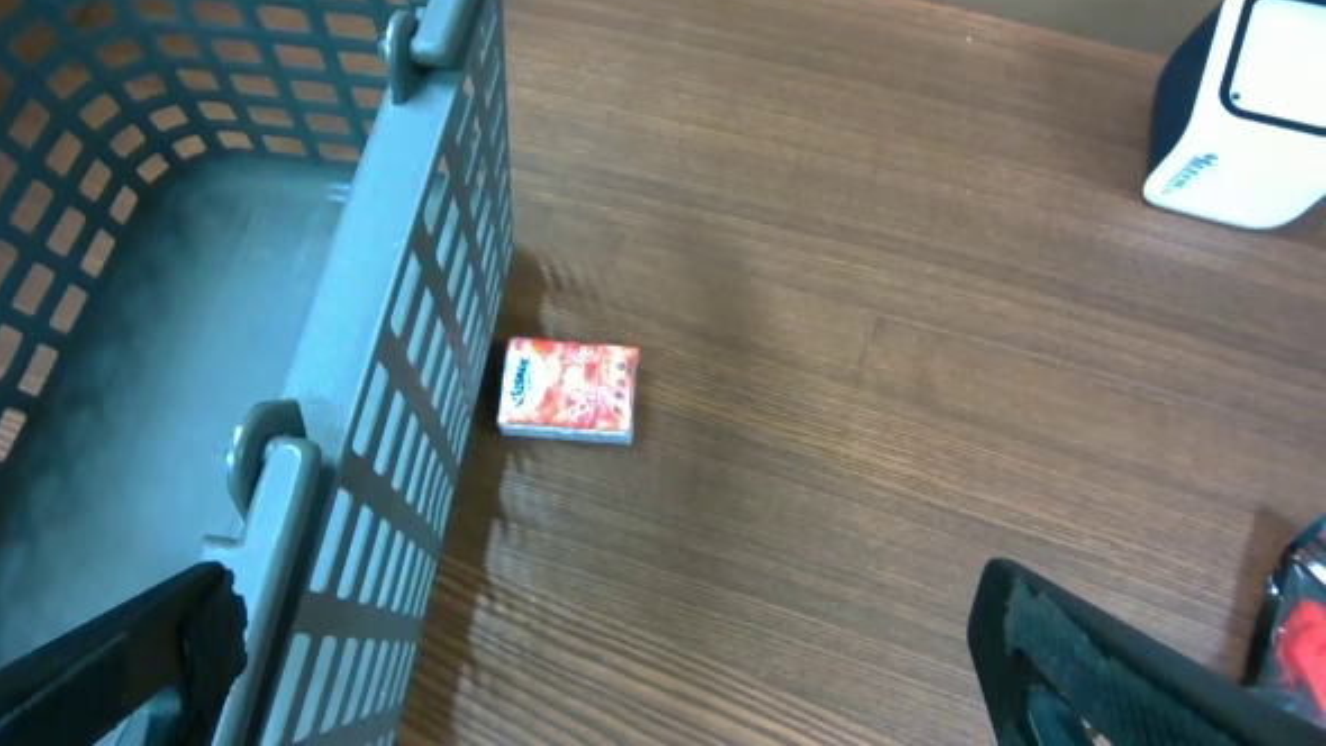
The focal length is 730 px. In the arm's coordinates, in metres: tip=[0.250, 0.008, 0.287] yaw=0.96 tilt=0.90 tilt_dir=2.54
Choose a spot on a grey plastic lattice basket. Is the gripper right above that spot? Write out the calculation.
Grey plastic lattice basket: pixel (419, 365)
Going straight down, the gripper lands at: (610, 665)
Error right in the picture ≈ -0.064 m
Error up in the picture ≈ 0.087 m
Picture right, in the arm's axes = (cos(yaw), sin(yaw)) = (cos(0.96), sin(0.96)) = (0.574, 0.819)
Picture up, in the arm's axes = (-sin(yaw), cos(yaw)) = (-0.819, 0.574)
Move = error right × picture right + error up × picture up = -0.064 × (0.574, 0.819) + 0.087 × (-0.819, 0.574) = (-0.108, -0.002) m
Target = tip + move = (0.250, 0.008) + (-0.108, -0.002) = (0.142, 0.006) m
Distance to move = √((-0.108)² + (-0.002)²) = 0.108 m
Lined up (within 0.02 m)? 0.108 ≥ 0.02, so no
